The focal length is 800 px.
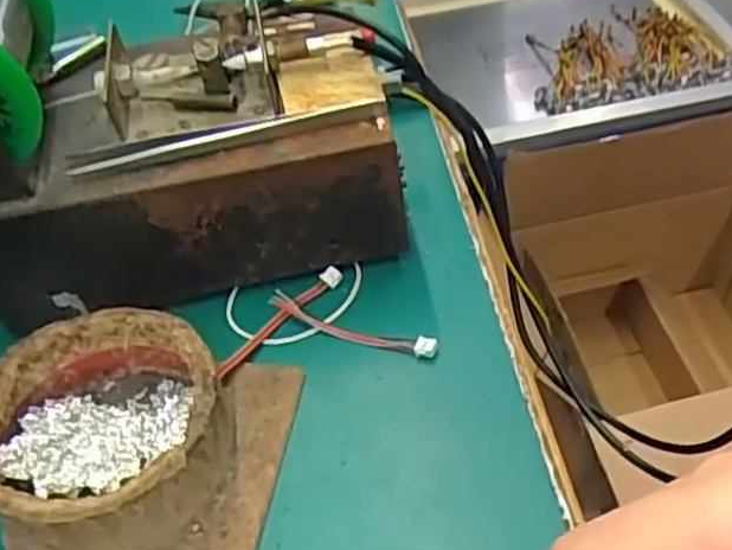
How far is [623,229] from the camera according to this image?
115.1 cm

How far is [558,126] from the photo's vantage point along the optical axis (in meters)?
1.03

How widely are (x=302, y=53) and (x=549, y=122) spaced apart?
74.6 cm

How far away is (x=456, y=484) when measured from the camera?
29.2 cm

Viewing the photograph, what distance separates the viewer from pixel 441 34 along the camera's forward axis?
1.21m

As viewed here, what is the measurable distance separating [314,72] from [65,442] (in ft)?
0.58

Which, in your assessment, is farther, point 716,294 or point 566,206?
point 716,294

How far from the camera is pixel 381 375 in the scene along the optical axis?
0.33 metres

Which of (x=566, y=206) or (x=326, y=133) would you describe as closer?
(x=326, y=133)

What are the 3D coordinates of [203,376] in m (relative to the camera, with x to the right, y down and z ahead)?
(-0.057, 0.036, 0.291)

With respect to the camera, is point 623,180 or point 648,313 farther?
point 648,313

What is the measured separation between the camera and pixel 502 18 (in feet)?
3.94

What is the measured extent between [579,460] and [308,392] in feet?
2.35

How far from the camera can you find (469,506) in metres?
0.29

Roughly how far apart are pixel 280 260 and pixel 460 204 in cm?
9.7

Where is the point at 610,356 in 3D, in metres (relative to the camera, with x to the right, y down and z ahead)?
(0.378, 0.126, 1.203)

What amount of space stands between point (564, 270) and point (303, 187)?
0.92 metres

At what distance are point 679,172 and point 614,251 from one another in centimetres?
16.1

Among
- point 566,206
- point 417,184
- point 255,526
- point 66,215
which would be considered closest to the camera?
point 255,526

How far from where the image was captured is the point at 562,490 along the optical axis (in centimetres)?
28.8

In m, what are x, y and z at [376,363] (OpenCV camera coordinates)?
(0.005, 0.037, 0.334)

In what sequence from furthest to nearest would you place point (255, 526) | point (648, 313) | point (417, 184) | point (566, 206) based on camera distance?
point (648, 313) → point (566, 206) → point (417, 184) → point (255, 526)

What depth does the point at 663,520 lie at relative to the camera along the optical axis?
0.12m
